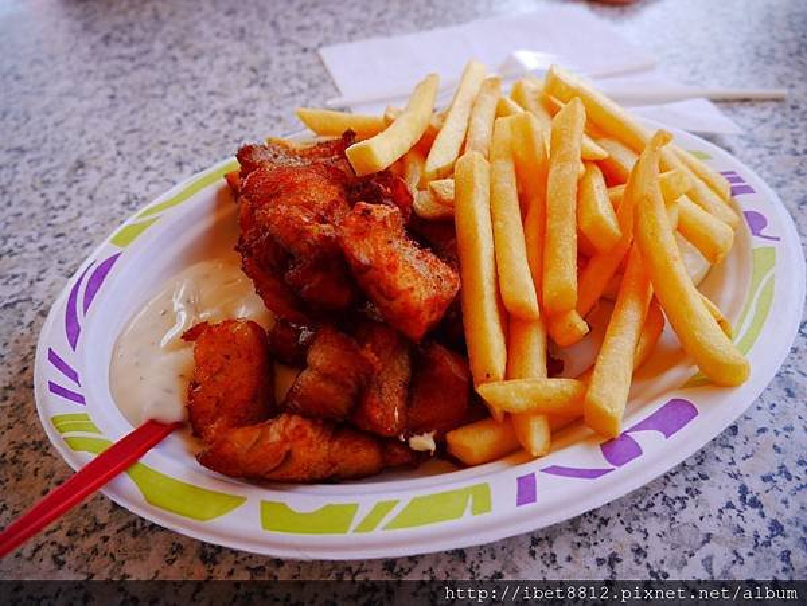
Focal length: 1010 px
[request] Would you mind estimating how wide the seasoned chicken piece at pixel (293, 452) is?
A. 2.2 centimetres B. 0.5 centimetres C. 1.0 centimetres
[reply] A
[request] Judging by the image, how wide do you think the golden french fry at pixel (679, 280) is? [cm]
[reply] 1.2 centimetres
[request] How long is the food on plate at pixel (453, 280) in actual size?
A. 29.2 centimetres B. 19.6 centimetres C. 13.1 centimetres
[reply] B
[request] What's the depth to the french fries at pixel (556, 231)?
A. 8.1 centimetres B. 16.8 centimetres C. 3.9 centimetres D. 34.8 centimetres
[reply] D
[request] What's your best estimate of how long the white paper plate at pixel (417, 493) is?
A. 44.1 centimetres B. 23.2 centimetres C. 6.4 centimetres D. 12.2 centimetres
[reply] B
